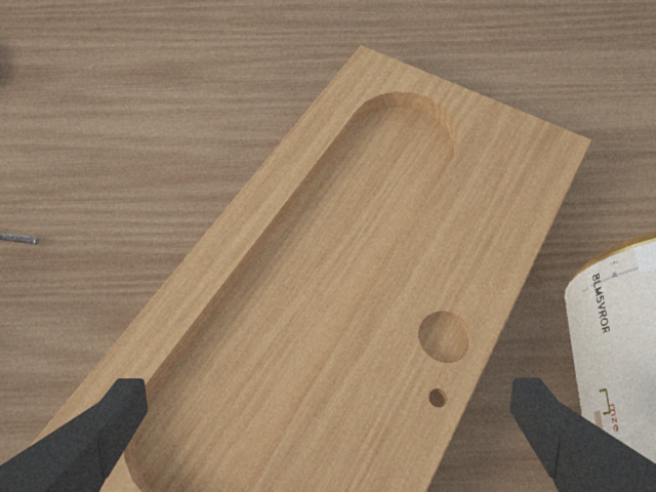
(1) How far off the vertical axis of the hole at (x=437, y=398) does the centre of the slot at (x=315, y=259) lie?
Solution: 0.061 m.
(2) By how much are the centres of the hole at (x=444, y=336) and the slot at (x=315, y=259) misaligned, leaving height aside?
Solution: 0.051 m.
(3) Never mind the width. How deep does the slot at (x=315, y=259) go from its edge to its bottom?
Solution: 0.009 m.
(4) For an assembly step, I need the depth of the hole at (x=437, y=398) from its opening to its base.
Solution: 0.005 m.
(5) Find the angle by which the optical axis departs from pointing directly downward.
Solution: 27°.
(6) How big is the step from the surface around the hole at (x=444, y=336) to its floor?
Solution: 0.004 m.
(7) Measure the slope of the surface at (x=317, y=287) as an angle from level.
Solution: 0°.
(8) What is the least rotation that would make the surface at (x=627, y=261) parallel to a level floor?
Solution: 61°.
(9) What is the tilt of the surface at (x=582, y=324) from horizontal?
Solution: 90°.
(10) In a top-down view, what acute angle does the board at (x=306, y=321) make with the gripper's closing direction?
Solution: 58°.
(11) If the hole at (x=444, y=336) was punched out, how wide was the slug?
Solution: 0.017 m.
